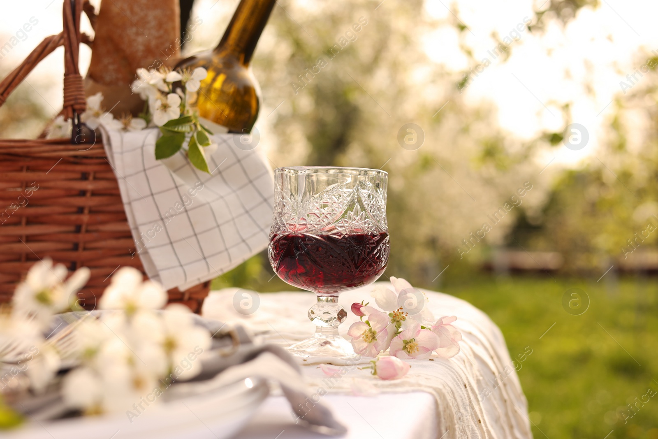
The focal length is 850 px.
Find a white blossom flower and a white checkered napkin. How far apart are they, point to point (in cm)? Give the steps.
White blossom flower: pixel (47, 290), depth ~ 40.8 cm
White checkered napkin: pixel (191, 206), depth ~ 73.2 cm
Difference across the image ~ 4.8 cm
Depth difference = 73.2 - 40.8 = 32.4 cm
Straight-line distance = sqrt(difference across the image**2 + depth difference**2) = sqrt(4.8**2 + 32.4**2) = 32.8 cm
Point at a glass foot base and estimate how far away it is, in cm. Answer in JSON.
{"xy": [325, 351], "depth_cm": 62.5}
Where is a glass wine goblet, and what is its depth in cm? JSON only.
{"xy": [328, 243], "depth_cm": 63.8}
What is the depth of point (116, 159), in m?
0.703
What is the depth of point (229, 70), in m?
0.808
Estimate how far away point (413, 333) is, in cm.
60.3
